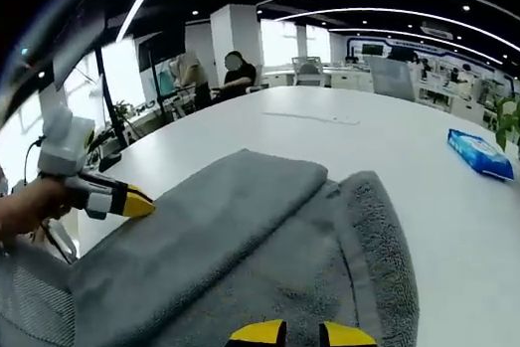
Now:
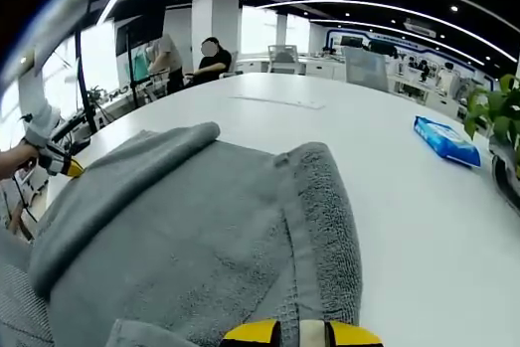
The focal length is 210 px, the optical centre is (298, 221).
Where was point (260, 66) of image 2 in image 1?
[286, 78]
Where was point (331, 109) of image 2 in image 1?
[367, 125]
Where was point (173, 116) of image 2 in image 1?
[208, 134]
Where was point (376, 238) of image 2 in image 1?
[426, 263]
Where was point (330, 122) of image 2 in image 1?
[369, 140]
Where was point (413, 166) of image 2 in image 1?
[452, 185]
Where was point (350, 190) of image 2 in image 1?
[398, 215]
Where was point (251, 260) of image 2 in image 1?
[312, 291]
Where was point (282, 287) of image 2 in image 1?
[344, 317]
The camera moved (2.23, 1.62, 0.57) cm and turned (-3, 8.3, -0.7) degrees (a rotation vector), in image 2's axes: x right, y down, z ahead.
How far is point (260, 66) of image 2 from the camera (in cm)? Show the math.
In image 1: (286, 78)
Lens distortion: too large to triangulate
Depth by eye ≈ 216.2 cm
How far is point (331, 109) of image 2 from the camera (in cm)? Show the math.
In image 1: (367, 125)
Lens distortion: too large to triangulate
Depth by eye ≈ 43.2 cm
